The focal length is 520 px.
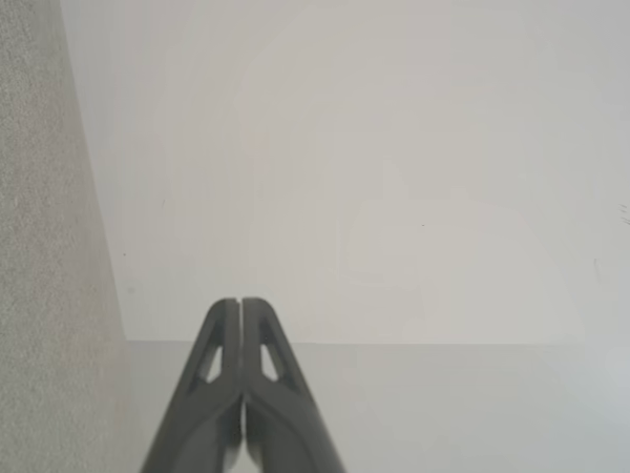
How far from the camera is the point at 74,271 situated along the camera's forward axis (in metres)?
0.33

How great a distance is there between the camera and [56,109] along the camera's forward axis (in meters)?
0.30

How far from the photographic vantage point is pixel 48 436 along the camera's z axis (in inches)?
11.48

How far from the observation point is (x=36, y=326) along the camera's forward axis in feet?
0.88

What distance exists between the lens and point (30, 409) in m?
0.26

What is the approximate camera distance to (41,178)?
0.27 m

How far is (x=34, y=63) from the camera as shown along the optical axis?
26.8cm

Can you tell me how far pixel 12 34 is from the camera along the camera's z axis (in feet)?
0.79
